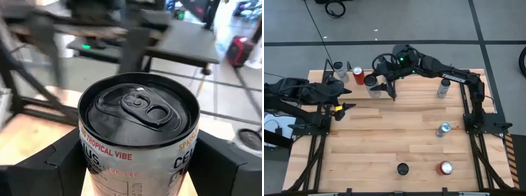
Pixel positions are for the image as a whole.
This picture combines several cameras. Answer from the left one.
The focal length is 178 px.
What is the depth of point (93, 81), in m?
2.323
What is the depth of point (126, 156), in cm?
6.7
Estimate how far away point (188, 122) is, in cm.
7.9
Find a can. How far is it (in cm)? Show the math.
Pixel: (138, 135)
Edge pixels: (79, 134), (197, 134)
Span in pixels = 197 - 79 = 118 px
Physical span ≈ 5.1 cm
Distance from the camera = focal length · physical span / span in pixels = 178 · 5.1 / 118 = 7.7 cm
